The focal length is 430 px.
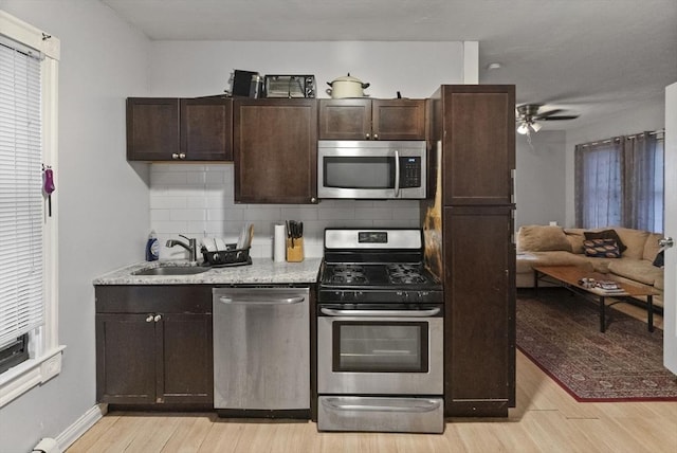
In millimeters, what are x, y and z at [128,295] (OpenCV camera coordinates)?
(-1225, 404, 2510)

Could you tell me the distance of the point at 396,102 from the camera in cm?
283

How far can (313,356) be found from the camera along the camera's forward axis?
8.16 feet

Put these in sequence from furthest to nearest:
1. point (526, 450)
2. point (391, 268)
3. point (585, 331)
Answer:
point (585, 331)
point (391, 268)
point (526, 450)

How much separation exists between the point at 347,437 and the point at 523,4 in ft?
9.04

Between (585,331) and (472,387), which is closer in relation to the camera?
(472,387)

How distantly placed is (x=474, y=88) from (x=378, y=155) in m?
0.70

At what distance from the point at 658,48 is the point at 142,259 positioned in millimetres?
4289

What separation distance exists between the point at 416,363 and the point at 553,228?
183 inches

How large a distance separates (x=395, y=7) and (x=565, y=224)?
607 cm

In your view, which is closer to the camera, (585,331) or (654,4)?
(654,4)

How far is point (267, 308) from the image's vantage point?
2469 millimetres

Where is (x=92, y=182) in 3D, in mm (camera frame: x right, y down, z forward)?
(-1407, -251, 2461)

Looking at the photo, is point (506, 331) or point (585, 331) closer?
point (506, 331)

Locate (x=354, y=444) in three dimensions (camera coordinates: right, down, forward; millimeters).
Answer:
(89, 1181, 2336)

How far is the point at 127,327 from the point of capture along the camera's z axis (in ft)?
8.25

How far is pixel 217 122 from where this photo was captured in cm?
286

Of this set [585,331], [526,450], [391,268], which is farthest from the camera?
[585,331]

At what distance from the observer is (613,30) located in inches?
119

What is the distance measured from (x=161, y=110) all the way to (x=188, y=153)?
33 cm

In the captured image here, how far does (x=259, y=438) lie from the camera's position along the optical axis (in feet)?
7.80

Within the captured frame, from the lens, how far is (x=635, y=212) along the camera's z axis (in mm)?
5781

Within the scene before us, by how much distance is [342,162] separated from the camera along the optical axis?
281cm
